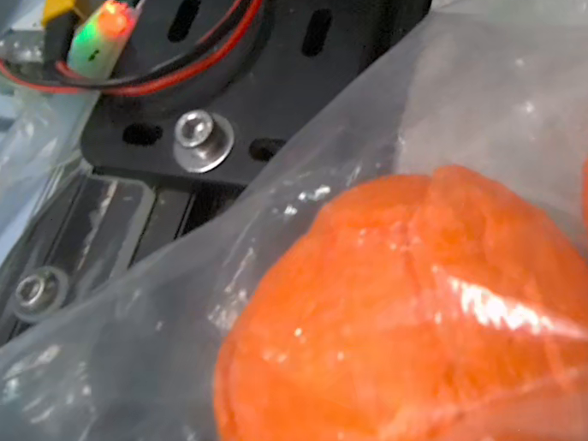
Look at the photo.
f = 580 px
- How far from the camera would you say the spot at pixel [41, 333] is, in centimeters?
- It's 15.6 cm away.
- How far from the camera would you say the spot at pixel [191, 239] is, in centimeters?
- It's 15.2 cm away.
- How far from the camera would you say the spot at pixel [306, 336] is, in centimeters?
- It's 9.8 cm away.
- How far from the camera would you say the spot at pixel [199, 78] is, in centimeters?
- It's 16.5 cm away.
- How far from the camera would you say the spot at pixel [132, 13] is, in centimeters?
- It's 18.2 cm away.
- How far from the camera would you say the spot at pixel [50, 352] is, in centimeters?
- It's 15.2 cm away.
